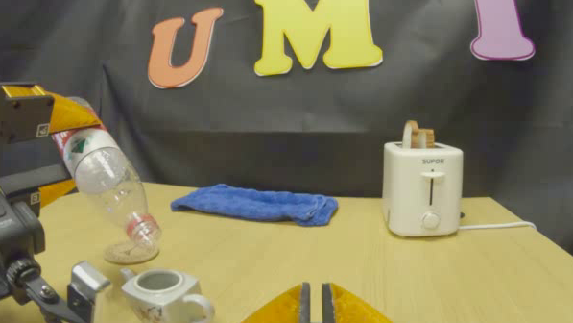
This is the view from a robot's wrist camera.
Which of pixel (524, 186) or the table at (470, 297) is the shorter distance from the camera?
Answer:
The table at (470, 297).
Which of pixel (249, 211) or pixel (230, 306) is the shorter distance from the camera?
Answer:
Pixel (230, 306).
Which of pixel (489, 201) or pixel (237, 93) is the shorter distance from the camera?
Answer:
Pixel (489, 201).
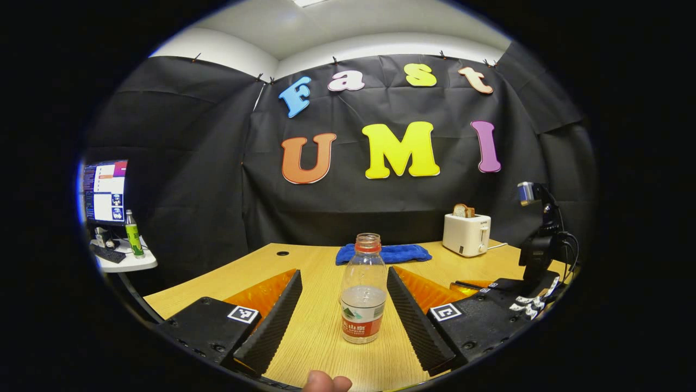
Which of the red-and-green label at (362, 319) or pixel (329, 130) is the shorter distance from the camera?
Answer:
The red-and-green label at (362, 319).
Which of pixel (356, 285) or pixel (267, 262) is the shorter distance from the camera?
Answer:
Pixel (356, 285).
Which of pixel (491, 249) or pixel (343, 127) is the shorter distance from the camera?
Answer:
Pixel (491, 249).
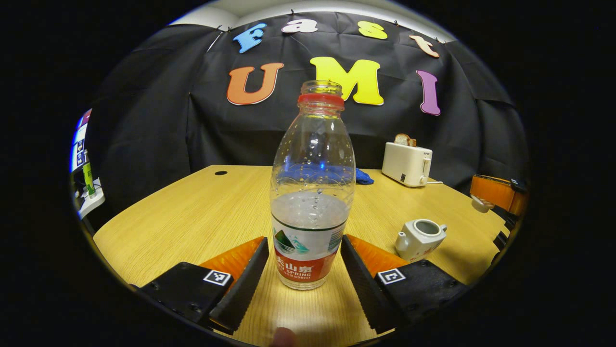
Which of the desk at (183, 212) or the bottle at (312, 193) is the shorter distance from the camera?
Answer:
The bottle.
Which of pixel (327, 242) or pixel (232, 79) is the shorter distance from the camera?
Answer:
Pixel (327, 242).
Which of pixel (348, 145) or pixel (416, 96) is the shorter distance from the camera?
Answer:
Pixel (348, 145).
